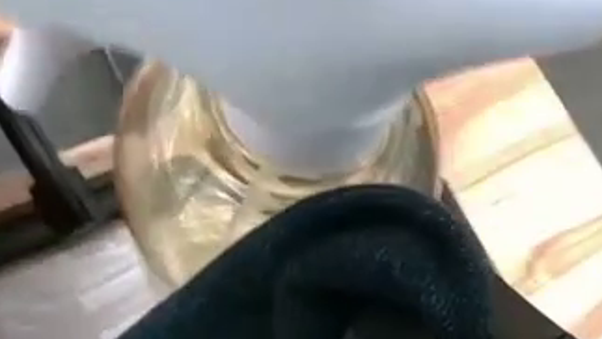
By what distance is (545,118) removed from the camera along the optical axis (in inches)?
14.30

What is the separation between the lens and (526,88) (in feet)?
1.210

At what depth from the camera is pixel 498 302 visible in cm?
8.0

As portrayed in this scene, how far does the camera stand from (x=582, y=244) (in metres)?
0.336

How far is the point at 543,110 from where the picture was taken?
36.5 centimetres

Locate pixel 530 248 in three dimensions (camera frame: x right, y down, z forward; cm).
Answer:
(13.0, 4.5, 32.8)

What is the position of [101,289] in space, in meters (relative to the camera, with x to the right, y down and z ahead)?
(-0.095, 0.058, 0.304)

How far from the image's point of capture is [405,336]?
2.78 inches

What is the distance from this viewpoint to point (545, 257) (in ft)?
1.076

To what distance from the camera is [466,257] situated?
0.291 ft

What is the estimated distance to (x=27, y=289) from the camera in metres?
0.300

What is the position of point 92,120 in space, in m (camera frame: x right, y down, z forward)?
(-0.107, -0.025, 0.330)
